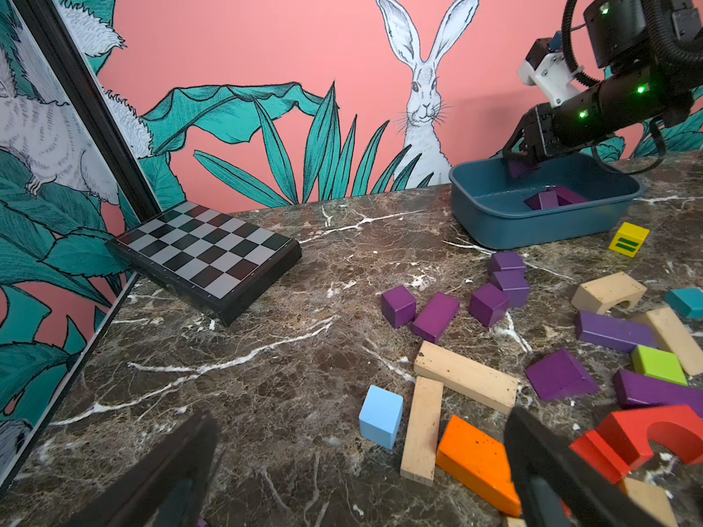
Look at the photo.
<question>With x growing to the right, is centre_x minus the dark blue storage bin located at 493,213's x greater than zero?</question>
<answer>no</answer>
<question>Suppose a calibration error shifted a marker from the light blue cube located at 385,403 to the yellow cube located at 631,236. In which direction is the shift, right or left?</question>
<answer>right</answer>
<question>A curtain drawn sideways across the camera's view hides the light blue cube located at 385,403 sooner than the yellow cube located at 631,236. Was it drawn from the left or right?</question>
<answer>left</answer>
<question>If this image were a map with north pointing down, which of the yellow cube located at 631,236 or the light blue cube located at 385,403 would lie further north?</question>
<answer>the light blue cube</answer>
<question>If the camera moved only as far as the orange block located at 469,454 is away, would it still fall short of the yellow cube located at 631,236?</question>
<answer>yes</answer>
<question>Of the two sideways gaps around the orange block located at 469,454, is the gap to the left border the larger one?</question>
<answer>yes</answer>
